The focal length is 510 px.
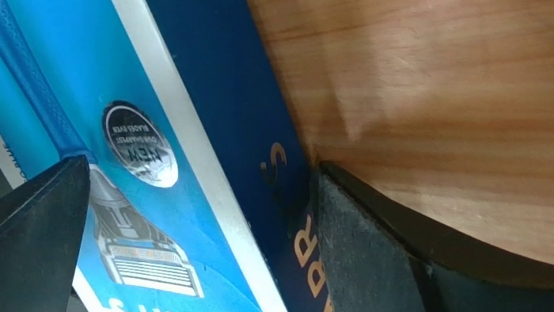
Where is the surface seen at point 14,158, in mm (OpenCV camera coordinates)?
(-93, 1, 171)

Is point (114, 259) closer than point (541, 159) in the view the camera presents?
No

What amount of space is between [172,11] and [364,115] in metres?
0.057

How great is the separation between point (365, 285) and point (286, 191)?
43mm

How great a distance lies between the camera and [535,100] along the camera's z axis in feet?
0.366

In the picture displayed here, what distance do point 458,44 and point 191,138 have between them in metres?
0.062

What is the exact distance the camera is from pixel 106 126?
0.439 ft

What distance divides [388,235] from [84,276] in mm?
142

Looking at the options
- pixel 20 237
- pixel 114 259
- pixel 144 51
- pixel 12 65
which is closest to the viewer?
pixel 20 237

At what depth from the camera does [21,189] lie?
110mm

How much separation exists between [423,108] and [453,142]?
0.41 inches

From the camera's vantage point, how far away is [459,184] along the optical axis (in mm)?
134

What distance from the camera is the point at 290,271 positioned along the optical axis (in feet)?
0.478

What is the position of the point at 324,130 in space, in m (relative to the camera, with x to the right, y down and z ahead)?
(0.013, -0.007, 0.145)

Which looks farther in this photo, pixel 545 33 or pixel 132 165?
pixel 132 165

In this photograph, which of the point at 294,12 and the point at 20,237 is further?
the point at 294,12

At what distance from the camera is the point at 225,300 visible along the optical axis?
6.11 inches

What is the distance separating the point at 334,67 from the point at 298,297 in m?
0.065

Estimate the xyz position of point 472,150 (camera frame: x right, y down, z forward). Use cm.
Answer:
(4.5, -0.2, 12.6)

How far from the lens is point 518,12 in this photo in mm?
103

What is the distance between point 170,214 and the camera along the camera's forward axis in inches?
5.67

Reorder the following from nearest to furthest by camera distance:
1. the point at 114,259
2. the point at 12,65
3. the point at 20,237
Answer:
1. the point at 20,237
2. the point at 12,65
3. the point at 114,259

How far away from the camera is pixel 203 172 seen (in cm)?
12.7
